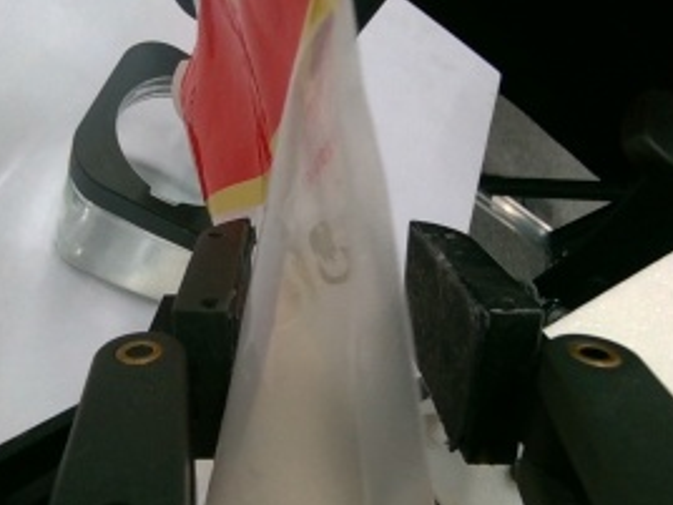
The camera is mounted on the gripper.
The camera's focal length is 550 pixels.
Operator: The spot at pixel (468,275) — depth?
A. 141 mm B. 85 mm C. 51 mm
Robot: B. 85 mm
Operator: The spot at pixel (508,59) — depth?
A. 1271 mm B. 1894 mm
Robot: A. 1271 mm
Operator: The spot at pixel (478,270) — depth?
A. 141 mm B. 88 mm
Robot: B. 88 mm
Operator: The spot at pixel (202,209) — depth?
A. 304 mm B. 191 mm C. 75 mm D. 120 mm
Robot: B. 191 mm
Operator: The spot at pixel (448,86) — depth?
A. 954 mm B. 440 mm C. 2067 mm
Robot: B. 440 mm
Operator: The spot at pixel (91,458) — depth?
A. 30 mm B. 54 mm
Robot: B. 54 mm
